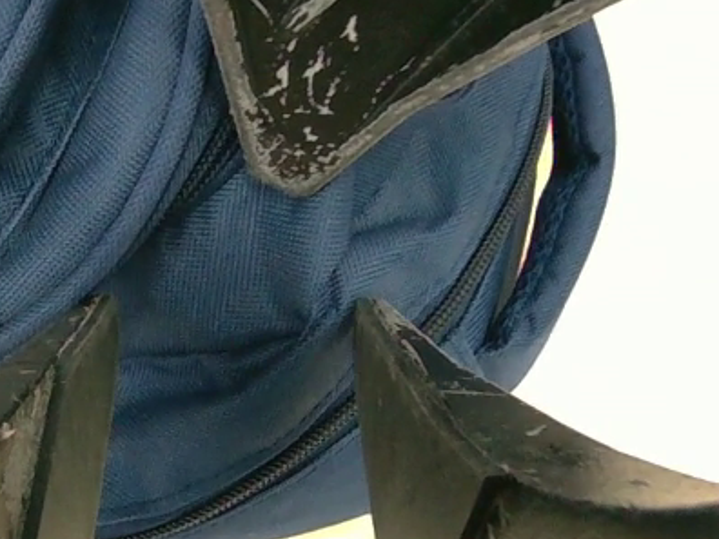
The distance between the lens and the spot at pixel (543,98) is 17.2 centimeters.
The distance between the lens and the spot at pixel (364,158) is 14.6 centimeters.
The distance between the lens and the spot at pixel (384,196) is 15.0 centimeters.
